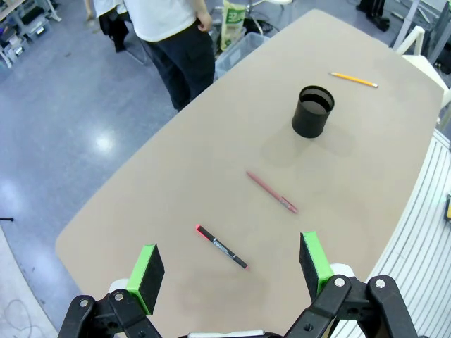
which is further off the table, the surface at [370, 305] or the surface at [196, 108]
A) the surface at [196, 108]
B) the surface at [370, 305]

B

